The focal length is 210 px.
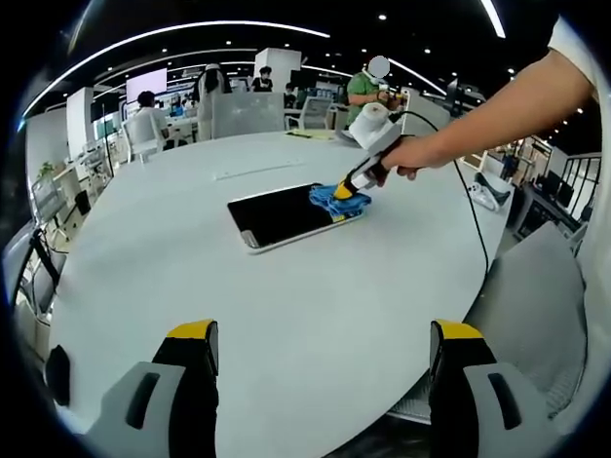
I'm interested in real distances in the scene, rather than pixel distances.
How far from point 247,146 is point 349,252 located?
722 mm

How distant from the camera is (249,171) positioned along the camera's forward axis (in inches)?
22.79

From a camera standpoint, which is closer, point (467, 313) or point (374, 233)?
point (467, 313)

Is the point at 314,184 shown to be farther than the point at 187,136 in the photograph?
No

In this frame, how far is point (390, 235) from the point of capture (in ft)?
1.187

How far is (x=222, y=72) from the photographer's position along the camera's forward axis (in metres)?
1.858

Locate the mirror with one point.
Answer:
(282, 216)

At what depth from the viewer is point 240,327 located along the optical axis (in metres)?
0.206

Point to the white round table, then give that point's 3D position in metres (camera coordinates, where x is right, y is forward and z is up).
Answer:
(287, 306), at (-0.022, 0.235, -0.092)

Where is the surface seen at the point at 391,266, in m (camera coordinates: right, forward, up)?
(0.131, 0.295, -0.058)

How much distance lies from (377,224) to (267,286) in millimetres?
244

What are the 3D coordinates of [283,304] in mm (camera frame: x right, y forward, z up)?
(-28, 237, -91)

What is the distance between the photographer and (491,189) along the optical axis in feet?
1.830

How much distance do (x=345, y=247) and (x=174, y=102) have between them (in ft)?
20.775

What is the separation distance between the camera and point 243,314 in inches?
8.68

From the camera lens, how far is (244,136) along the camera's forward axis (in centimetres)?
101.8

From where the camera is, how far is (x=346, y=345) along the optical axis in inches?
7.65

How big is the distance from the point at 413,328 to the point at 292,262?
0.189 m

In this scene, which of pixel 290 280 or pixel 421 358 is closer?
pixel 421 358
